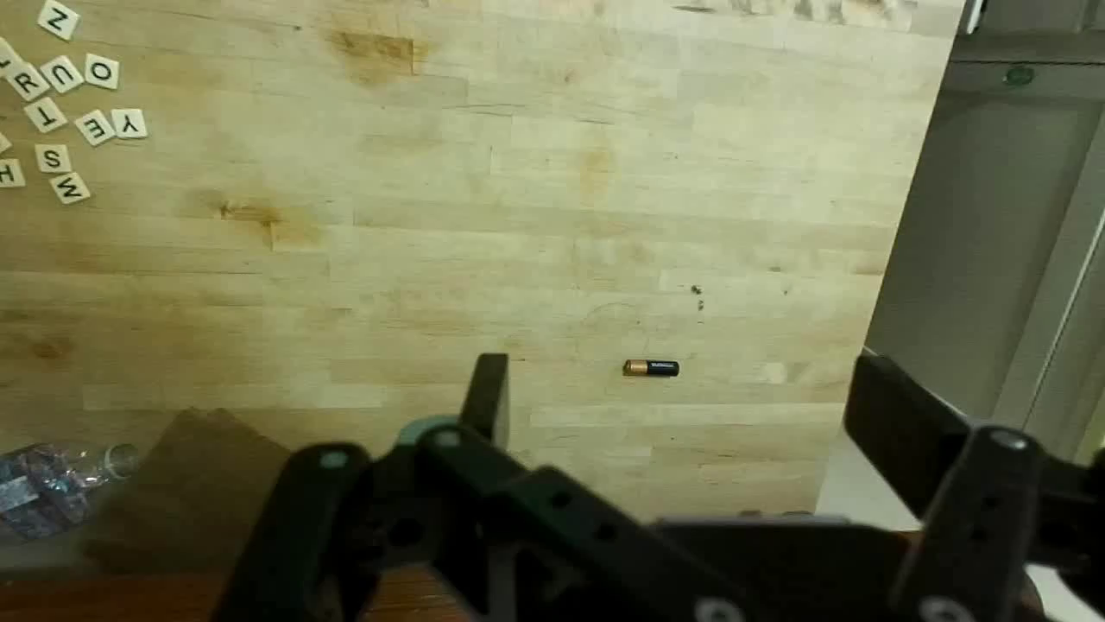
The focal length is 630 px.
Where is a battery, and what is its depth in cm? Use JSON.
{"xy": [650, 368], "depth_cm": 60.0}
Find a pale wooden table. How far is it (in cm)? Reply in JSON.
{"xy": [519, 217], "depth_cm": 52.1}
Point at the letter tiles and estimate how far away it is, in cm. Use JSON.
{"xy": [63, 74], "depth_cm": 42.4}
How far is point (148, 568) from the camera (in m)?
0.583
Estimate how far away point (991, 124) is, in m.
1.027
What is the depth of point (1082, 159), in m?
0.901
